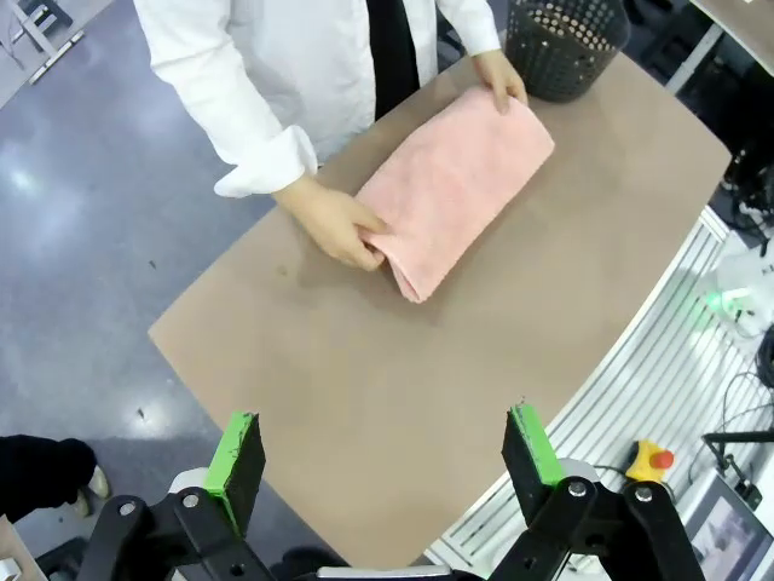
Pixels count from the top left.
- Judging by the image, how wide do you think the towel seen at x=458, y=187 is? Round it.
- Around 20 centimeters.
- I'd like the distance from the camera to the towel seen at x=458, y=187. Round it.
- Around 68 centimeters.
